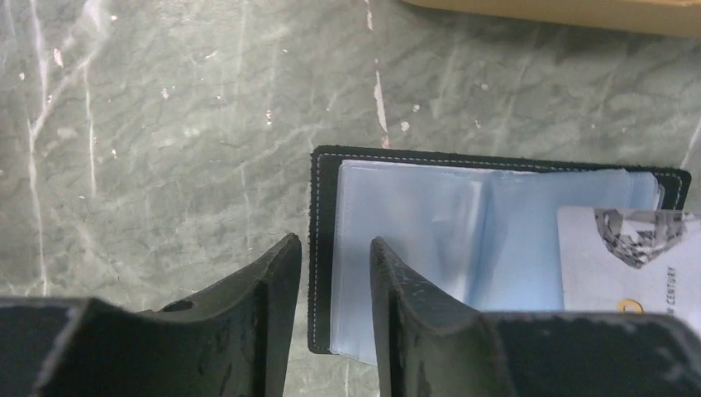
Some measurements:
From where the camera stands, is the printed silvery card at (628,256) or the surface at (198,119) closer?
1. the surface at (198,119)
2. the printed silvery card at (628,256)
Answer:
2. the printed silvery card at (628,256)
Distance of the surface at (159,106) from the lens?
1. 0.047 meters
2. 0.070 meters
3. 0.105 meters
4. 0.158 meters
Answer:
4. 0.158 meters
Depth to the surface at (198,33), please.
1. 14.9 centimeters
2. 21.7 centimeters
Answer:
1. 14.9 centimeters
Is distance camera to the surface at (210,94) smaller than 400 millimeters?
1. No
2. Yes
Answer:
2. Yes
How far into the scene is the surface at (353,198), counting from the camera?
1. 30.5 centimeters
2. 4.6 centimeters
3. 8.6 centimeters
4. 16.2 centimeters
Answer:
4. 16.2 centimeters
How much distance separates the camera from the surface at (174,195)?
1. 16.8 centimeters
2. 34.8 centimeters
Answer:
1. 16.8 centimeters
